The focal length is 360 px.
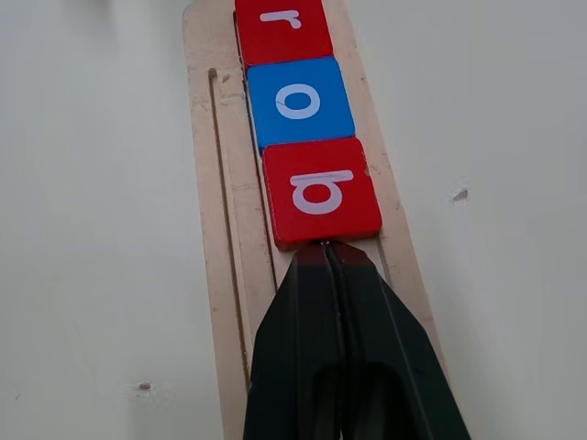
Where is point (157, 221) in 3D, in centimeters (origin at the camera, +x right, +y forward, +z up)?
(-4.2, 11.6, 0.0)

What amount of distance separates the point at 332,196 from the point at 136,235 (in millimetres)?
63

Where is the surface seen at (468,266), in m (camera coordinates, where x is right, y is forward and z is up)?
(0.057, 0.115, -0.015)

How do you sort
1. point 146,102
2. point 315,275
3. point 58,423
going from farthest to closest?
point 146,102 → point 58,423 → point 315,275

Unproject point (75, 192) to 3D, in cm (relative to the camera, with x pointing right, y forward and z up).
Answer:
(-7.0, 11.9, 0.9)

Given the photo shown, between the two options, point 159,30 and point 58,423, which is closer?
point 58,423

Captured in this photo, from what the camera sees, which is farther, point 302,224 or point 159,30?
point 159,30

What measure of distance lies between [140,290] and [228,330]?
3.1 cm

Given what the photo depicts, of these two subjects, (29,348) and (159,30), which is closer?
(29,348)

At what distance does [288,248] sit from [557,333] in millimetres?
87

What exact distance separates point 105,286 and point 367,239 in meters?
0.081

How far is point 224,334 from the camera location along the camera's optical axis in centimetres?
10.4

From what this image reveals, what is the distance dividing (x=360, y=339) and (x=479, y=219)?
8.0 centimetres

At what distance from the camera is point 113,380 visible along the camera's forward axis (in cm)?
10.4

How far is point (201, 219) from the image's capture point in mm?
112

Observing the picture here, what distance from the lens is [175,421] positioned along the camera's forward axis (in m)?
0.101

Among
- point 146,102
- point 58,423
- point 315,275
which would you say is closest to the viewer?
point 315,275

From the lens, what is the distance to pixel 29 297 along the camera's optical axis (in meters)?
0.110

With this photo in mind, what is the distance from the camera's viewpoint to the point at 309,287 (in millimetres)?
72

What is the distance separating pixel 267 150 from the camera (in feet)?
0.368

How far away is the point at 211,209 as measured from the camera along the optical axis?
0.113m

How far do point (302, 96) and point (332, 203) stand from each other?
0.123 feet

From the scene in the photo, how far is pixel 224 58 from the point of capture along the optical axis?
0.126 meters
